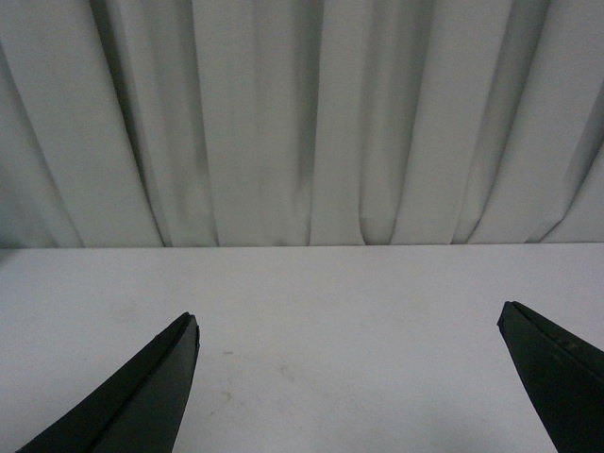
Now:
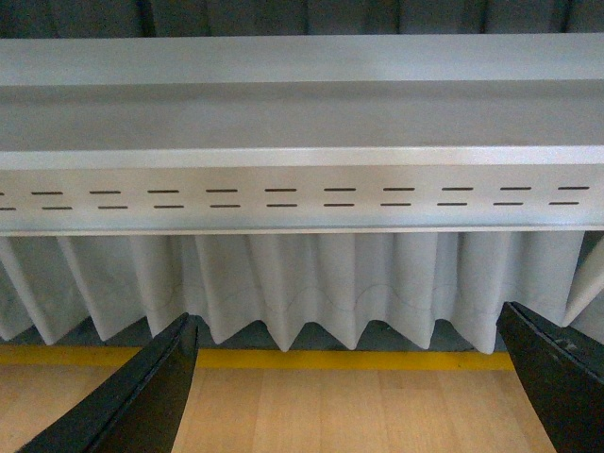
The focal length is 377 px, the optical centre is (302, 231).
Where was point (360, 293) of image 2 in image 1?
hidden
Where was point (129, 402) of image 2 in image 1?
on the gripper
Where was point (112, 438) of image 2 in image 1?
on the gripper
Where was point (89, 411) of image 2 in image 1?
on the gripper
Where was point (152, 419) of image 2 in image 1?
on the gripper
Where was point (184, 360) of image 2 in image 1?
on the gripper
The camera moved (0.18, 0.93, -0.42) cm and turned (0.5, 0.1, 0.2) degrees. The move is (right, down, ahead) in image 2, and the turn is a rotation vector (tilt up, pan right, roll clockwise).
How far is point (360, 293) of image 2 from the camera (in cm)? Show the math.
Same point in image 1: hidden, so can't triangulate
Depth ~ 77.1 cm
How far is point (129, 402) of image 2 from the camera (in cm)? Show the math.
Same point in image 1: it moves with the camera, so can't triangulate
Depth ~ 6.9 cm
